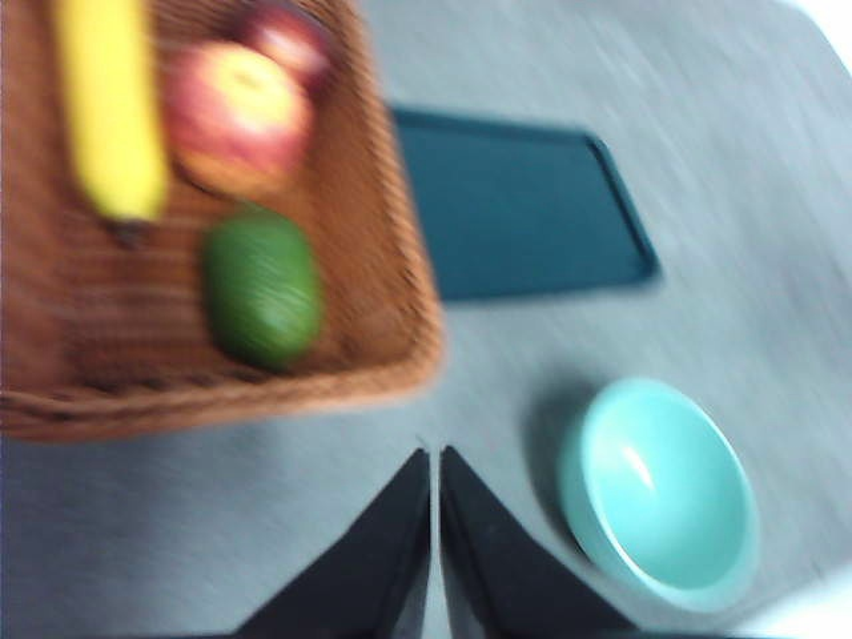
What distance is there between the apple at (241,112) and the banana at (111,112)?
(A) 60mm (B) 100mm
(A) 60mm

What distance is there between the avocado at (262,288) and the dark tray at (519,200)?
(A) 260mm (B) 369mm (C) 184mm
(A) 260mm

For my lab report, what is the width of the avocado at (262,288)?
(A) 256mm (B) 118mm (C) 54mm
(C) 54mm

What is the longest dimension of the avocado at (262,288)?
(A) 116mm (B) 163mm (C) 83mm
(C) 83mm

